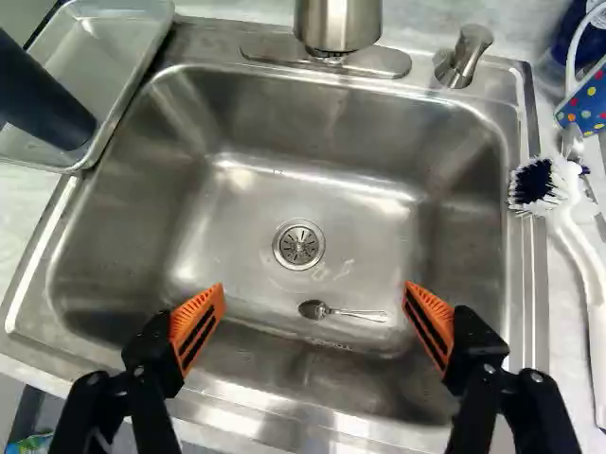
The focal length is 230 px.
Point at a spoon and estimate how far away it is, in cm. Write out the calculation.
Position in the image: (353, 313)
Endpoints: (298, 309), (385, 312)
Size in pixels = sqrt((385 - 298)**2 + (312 - 309)**2) = 87 px
Physical size ~ 16.5 cm
Distance from the camera = focal length * physical size / size in pixels = 230 * 16.5 / 87 = 43.6 cm
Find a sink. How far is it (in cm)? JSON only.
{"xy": [227, 200], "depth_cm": 50.2}
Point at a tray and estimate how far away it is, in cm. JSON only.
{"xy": [107, 43], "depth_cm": 36.8}
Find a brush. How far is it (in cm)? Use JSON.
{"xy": [537, 185], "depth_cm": 23.5}
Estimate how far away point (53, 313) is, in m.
0.261
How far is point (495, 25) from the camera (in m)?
0.311
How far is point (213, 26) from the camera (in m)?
0.364
